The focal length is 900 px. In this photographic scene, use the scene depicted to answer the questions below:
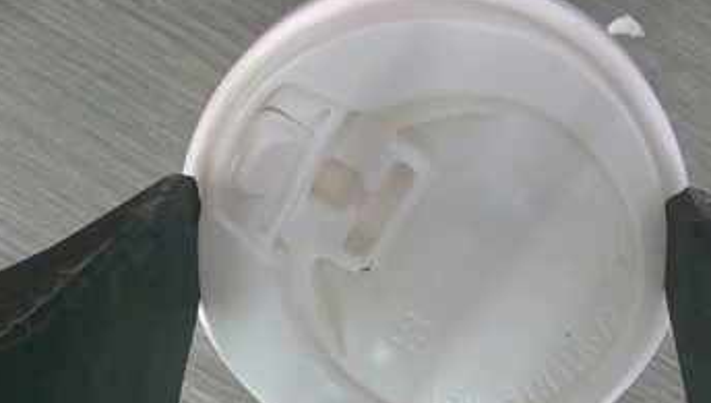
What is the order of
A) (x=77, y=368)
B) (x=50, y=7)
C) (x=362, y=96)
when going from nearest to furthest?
(x=77, y=368)
(x=362, y=96)
(x=50, y=7)

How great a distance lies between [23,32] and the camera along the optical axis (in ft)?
0.840

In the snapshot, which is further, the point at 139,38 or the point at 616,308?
the point at 139,38

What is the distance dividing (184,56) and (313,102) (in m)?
0.123

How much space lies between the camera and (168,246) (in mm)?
133

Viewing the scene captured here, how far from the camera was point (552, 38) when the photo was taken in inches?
5.31

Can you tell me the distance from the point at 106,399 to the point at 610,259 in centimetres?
7.8

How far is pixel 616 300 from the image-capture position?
14.4 cm

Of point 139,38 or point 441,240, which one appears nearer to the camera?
point 441,240

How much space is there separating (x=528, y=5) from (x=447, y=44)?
0.046 ft

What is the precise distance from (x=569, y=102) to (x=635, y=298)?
3.4 centimetres

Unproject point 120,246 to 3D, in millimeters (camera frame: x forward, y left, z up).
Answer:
(118, 29, -5)

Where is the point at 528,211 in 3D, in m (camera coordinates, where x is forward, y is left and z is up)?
(0.142, -0.028, -0.002)

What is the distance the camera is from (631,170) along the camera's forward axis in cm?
13.8

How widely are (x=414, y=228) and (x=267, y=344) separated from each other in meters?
0.032

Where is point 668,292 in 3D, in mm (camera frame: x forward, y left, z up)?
(143, -51, -15)

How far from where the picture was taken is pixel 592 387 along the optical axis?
0.149 meters

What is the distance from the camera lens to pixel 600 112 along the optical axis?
13.6cm

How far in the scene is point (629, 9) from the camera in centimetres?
23.7

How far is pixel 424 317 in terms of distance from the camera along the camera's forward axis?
0.149 m

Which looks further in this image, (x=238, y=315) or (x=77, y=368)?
(x=238, y=315)

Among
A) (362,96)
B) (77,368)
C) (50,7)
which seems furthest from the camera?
(50,7)
